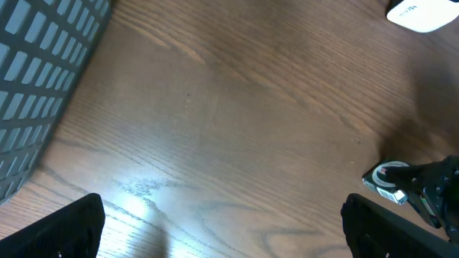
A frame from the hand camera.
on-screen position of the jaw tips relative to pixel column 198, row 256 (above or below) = above
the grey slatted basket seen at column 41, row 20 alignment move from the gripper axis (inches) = left 6.1 / up 2.2
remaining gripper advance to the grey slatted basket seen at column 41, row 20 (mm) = 159
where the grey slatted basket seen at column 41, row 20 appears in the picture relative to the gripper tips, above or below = above
